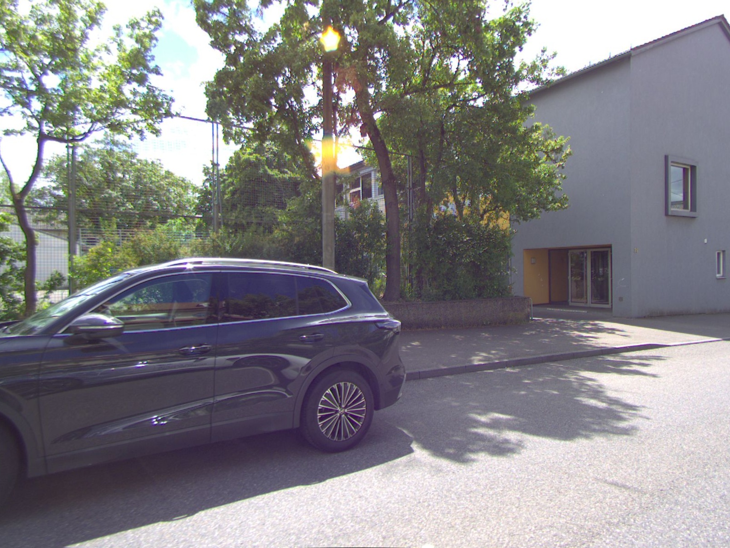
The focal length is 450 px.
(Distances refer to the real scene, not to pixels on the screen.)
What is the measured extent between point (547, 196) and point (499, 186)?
5549 mm

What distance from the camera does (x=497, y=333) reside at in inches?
449

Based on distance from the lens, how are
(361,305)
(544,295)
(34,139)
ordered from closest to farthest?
(361,305) → (34,139) → (544,295)

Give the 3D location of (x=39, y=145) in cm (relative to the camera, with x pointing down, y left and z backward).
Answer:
(-221, 584, -799)

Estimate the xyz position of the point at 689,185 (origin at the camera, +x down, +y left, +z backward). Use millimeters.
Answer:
(-3748, -14293, -20019)

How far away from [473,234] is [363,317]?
400 inches

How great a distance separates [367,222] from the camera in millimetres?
11717

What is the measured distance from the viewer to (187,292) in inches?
171

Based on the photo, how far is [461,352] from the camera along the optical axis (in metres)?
8.62

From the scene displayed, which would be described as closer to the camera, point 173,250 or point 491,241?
point 173,250

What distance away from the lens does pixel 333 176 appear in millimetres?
10969

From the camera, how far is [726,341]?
1166cm

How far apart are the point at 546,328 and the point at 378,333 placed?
992 centimetres

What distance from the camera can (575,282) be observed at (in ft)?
79.9

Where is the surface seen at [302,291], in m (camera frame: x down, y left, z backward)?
(0.18, 0.69, -4.92)

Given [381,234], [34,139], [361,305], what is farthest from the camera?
[381,234]

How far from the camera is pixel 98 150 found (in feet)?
30.7

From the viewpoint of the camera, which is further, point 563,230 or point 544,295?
point 544,295

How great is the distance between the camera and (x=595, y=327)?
13.3 meters

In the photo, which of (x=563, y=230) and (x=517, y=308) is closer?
(x=517, y=308)

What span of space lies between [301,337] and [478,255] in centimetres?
1053

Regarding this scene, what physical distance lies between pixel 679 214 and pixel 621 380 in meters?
16.4

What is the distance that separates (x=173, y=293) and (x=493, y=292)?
11.4m
